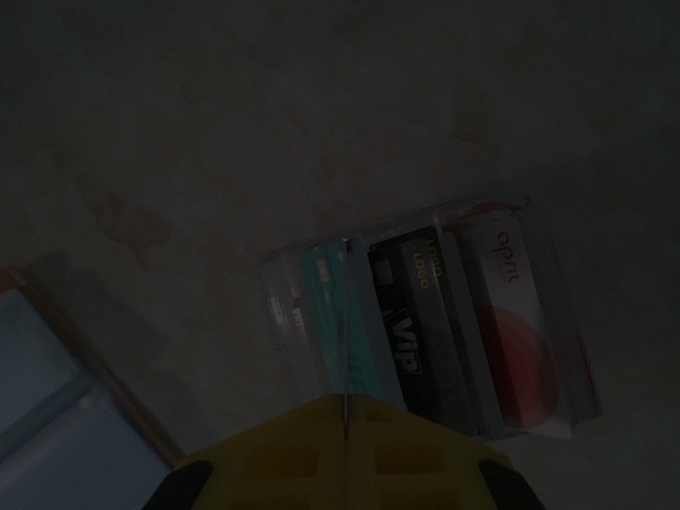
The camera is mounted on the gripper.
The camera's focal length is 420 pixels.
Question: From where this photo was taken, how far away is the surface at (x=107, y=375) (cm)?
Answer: 22.0

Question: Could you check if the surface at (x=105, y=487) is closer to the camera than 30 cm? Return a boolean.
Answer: true

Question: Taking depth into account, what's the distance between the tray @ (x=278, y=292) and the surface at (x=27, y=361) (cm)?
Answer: 13.2

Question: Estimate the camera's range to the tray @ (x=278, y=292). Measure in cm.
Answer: 22.6

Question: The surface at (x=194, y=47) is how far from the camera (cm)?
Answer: 23.0

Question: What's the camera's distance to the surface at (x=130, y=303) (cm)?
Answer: 22.3

